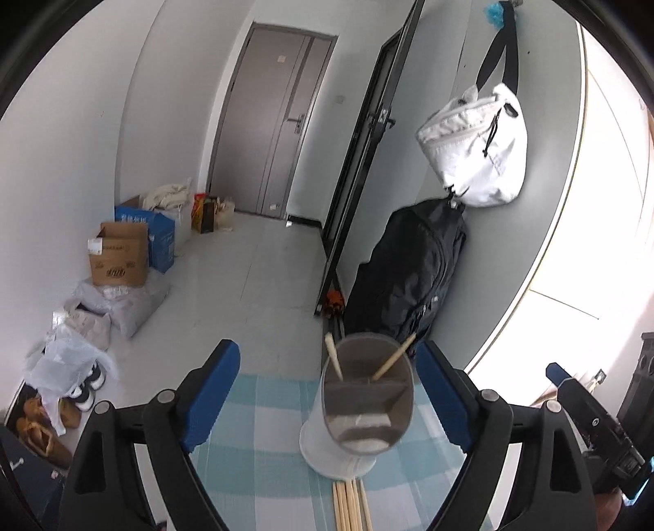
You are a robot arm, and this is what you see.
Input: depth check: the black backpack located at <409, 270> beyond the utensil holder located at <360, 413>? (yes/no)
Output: yes
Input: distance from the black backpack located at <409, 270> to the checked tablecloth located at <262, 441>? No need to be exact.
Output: 0.43 meters
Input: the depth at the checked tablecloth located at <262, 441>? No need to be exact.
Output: 0.29 meters
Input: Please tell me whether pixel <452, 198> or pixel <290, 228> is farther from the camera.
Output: pixel <290, 228>
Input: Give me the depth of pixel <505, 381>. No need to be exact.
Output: 0.55 meters
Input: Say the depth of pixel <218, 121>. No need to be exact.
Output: 1.88 meters
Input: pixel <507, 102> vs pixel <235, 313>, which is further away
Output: pixel <235, 313>
